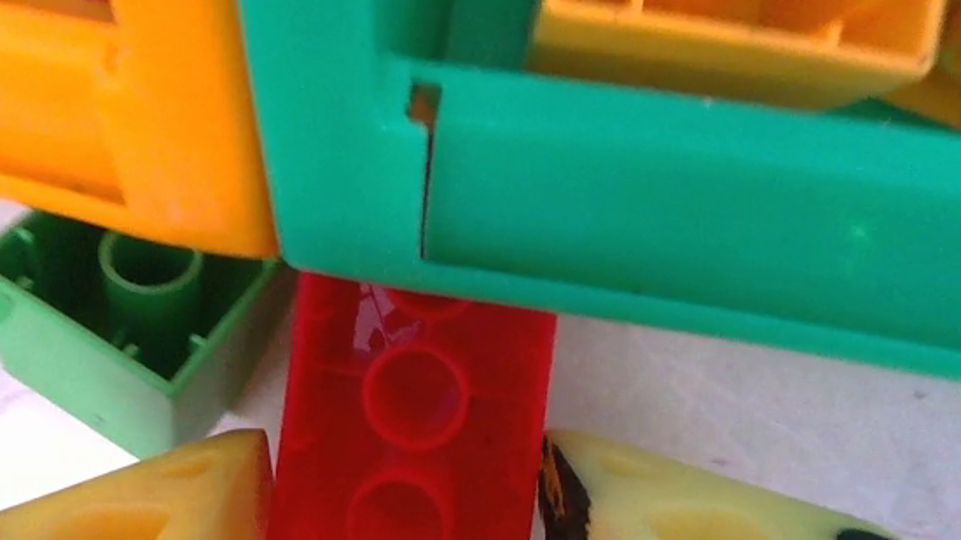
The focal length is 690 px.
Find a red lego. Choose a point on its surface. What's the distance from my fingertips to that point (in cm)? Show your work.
Where the fingertips would meet: pixel (404, 465), depth ≈ 9.3 cm
Red lego: pixel (414, 404), depth ≈ 8.3 cm
Forward = object depth - fingertip depth = 8.3 - 9.3 = -1.0 cm
Right of the fingertips ≈ 0.1 cm
Down from the fingertips ≈ -1.1 cm
Total distance = √(forward² + right² + down²) = √((-1.0)² + 0.1² + (-1.1)²) = 1.5 cm
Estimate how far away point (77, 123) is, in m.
0.070
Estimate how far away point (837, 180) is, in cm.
5.6
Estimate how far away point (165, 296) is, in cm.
8.8
